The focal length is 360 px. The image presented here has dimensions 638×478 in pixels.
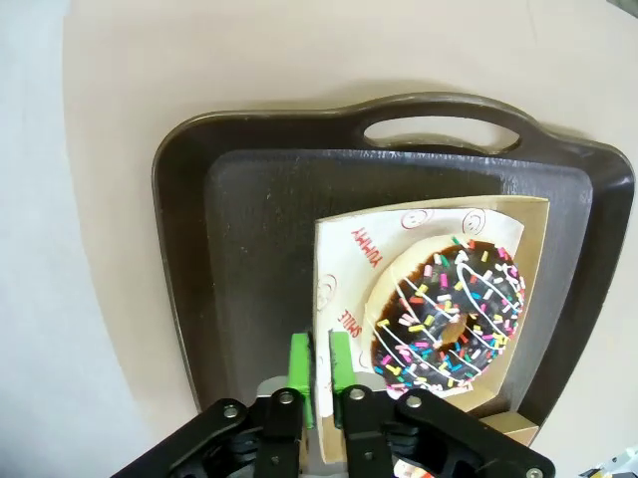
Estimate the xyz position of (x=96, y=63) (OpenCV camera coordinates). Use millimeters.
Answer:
(-123, -100, 155)

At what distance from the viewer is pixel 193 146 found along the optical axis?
162mm

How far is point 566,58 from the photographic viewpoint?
16.2 centimetres

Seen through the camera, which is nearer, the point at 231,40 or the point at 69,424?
the point at 231,40

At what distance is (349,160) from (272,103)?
0.162ft

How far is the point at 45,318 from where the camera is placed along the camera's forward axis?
8.60 inches

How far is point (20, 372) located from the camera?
24.4cm

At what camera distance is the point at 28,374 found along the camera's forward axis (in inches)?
9.62

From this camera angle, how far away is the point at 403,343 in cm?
16.4

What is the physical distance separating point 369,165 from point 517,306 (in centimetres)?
11.1

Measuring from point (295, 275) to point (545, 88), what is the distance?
18.8 centimetres

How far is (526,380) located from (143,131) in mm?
334

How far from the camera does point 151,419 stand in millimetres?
260

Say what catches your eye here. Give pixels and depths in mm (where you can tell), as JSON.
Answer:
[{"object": "purple donut", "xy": [448, 315], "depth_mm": 164}, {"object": "box wall", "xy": [317, 269]}]

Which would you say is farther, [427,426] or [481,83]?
[481,83]

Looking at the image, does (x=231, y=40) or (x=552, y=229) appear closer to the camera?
(x=231, y=40)

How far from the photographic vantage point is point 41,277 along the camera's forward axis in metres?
0.205

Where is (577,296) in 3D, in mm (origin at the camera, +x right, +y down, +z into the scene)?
(192, 39, 217)
